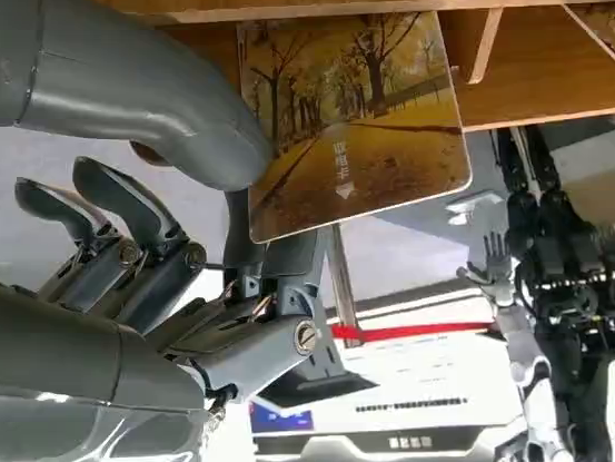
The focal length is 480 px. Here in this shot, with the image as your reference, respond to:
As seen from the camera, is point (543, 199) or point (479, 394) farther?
point (479, 394)

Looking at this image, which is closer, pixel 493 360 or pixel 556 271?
pixel 556 271

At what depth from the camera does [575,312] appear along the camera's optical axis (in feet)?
5.734

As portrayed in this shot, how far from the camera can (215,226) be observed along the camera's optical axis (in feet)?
10.315

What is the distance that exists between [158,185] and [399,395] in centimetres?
626.4

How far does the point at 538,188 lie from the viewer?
199.4cm

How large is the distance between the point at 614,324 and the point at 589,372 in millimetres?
247

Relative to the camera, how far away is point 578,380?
1706 millimetres

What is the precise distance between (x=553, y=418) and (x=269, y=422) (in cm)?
766.6

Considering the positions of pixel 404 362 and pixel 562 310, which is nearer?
pixel 562 310

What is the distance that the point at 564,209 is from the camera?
1.960 metres

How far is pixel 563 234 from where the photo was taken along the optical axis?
6.261 feet

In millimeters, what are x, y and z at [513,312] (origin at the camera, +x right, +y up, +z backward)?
(721, -287, -1755)

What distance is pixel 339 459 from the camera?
7.903 meters

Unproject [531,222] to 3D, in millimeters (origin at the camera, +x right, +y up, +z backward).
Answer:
(847, 34, -1899)

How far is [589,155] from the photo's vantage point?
106.90 inches

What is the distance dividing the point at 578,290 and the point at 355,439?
6.823m
